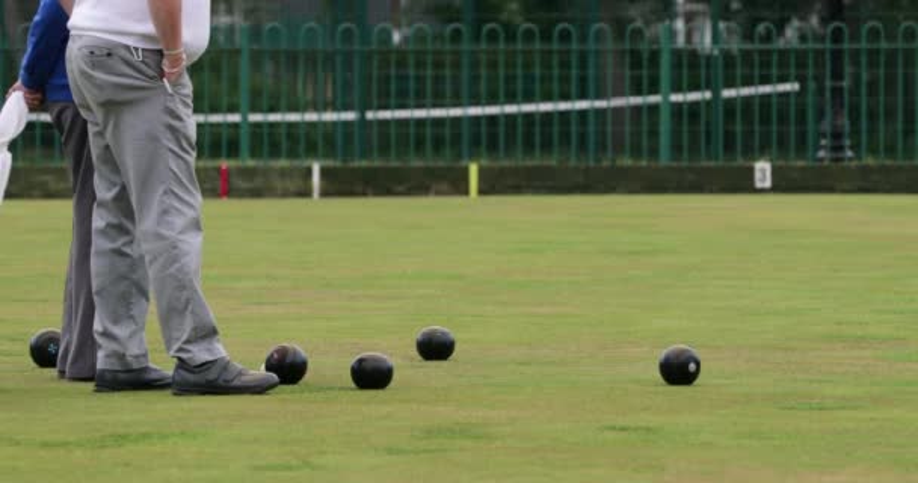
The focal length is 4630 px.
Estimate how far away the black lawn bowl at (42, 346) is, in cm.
1541.4
